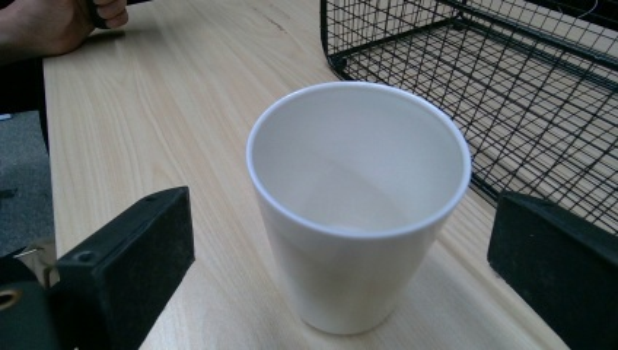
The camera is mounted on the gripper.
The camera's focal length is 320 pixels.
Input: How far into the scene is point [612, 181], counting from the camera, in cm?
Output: Relative to the camera, point [612, 181] sits at a depth of 21.7 cm.
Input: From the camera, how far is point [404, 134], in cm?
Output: The image puts point [404, 134] at a depth of 13.1 cm.
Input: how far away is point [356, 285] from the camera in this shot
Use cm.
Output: From where the picture was taken, point [356, 285] is about 10.8 cm away.
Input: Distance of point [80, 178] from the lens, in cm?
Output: The camera's distance to point [80, 178] comes out to 23.2 cm.
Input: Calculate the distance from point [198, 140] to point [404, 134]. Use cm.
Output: The actual distance between point [198, 140] and point [404, 134] is close to 18.2 cm.
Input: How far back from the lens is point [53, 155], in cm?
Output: Along the camera's viewing axis, point [53, 155] is 24.9 cm out.
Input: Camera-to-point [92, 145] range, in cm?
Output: Relative to the camera, point [92, 145] sits at a depth of 25.6 cm.
